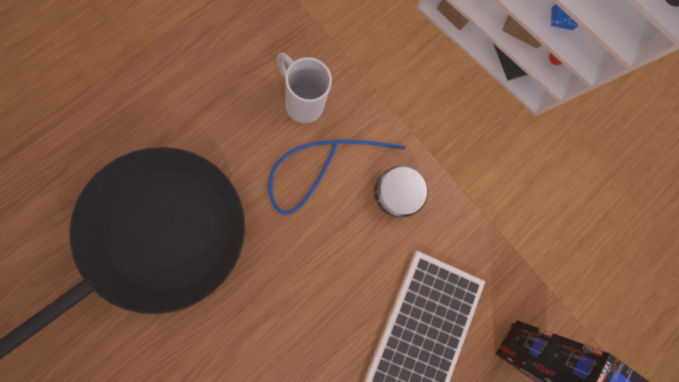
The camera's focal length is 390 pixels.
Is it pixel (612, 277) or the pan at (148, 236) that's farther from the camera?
pixel (612, 277)
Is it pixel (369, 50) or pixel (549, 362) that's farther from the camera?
pixel (369, 50)
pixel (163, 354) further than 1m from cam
no
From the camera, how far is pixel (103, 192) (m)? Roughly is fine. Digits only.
0.58
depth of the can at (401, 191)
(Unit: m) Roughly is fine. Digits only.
0.63
